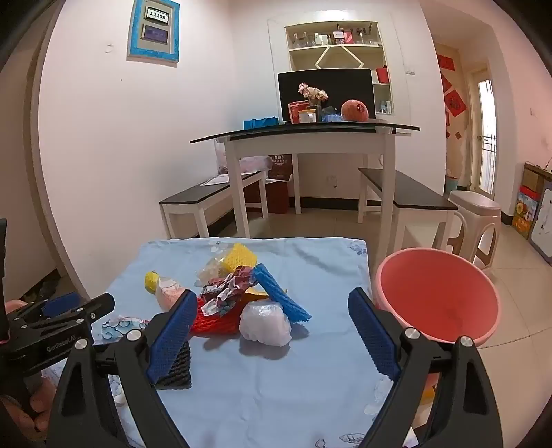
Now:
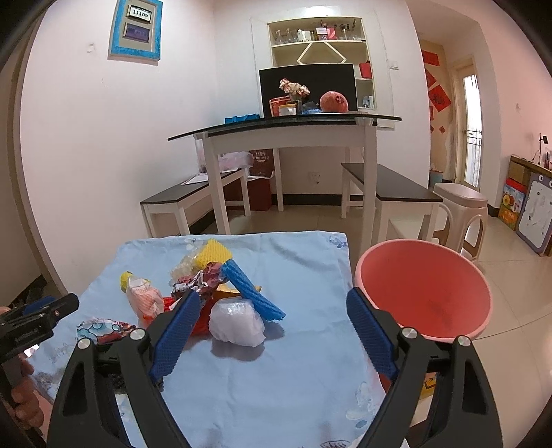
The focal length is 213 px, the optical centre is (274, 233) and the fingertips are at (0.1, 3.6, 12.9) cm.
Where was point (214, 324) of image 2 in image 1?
[245, 324]
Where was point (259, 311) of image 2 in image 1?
[287, 313]
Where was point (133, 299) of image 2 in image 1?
[163, 299]
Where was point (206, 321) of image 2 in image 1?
[235, 322]
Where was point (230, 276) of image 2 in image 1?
[262, 279]
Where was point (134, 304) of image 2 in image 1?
[164, 304]
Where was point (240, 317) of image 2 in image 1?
[271, 318]
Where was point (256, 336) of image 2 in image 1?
[284, 336]
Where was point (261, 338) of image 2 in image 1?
[288, 338]
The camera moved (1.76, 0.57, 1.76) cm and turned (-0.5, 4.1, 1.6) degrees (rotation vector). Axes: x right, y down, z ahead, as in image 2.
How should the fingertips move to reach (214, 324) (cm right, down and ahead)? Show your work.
Same point in image 1: (245, 324)
Lens distortion: too large to triangulate
Estimated depth ≈ 20.4 cm
Right of the camera ≈ -6.3 cm
Down from the camera ≈ 9.5 cm
Offset = (right, down, depth) - fingertips = (-6.3, 9.5, 20.4) - (0.1, 3.6, 12.9) = (-6.4, 5.9, 7.5) cm
Is that point where the fingertips would close? no
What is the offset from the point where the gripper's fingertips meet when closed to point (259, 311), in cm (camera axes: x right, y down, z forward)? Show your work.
Same point in image 1: (287, 313)
Lens distortion: too large to triangulate
Estimated depth ≈ 22.9 cm
Right of the camera ≈ -1.6 cm
Down from the camera ≈ 8.8 cm
Offset = (right, down, depth) - fingertips = (-1.6, 8.8, 22.9) - (0.1, 3.6, 12.9) = (-1.7, 5.2, 10.0) cm
Is that point where the fingertips would close? no
